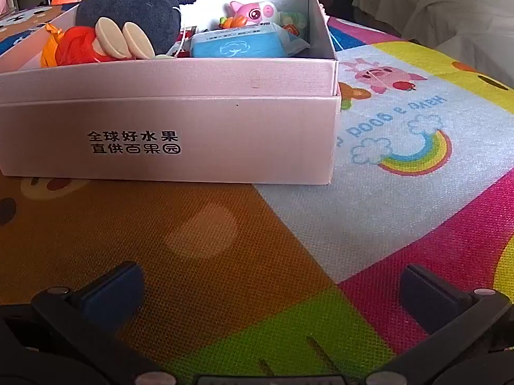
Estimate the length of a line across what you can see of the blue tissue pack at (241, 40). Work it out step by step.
Actual size ≈ 7.4 cm
Endpoints: (190, 40), (304, 40)
Apparent size = 304 − 190 = 114 px
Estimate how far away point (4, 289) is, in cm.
14.1
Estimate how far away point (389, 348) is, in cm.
12.8
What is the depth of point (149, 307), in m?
0.14
